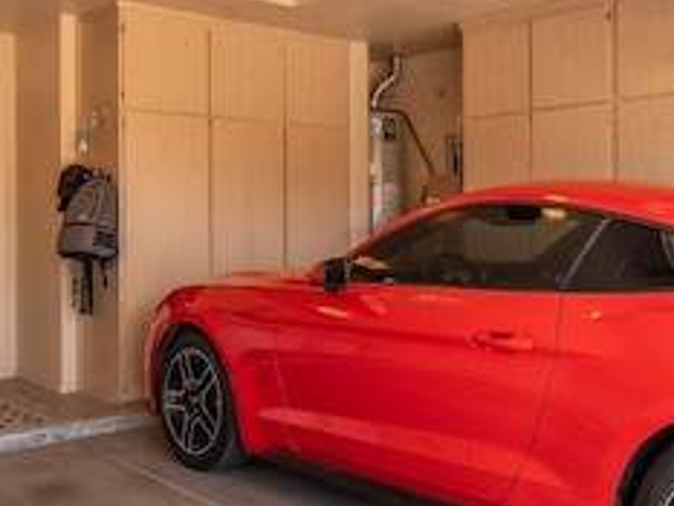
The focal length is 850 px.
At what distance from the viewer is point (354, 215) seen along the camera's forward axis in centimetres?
696

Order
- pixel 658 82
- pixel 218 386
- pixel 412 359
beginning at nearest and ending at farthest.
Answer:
pixel 412 359
pixel 218 386
pixel 658 82

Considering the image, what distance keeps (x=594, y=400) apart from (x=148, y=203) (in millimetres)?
3899

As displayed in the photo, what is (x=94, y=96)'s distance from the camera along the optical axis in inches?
234

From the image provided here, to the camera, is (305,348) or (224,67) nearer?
(305,348)

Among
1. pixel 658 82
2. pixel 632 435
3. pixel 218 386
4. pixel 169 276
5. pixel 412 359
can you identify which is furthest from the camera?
pixel 169 276

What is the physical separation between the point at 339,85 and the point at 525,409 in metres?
4.56

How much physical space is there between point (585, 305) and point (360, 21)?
13.3 feet

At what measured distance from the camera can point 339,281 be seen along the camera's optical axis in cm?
342

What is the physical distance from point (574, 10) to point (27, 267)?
4.35 metres

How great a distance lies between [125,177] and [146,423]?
1561 millimetres

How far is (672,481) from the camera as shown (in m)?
2.28

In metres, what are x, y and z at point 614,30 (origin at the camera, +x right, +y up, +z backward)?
(1.76, 1.40, -5.20)

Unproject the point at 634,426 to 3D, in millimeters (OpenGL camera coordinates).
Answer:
(861, -498, -2371)

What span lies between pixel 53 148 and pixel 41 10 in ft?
3.08

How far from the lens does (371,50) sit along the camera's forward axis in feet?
24.0

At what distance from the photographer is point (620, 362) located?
7.95 ft

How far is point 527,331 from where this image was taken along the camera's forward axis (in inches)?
106

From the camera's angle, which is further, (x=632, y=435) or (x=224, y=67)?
(x=224, y=67)

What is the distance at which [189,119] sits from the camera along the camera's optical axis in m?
5.93

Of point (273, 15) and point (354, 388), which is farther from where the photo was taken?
point (273, 15)

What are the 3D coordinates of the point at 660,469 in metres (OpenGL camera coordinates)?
(0.92, -0.61, -2.32)

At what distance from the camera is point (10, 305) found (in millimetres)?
6749
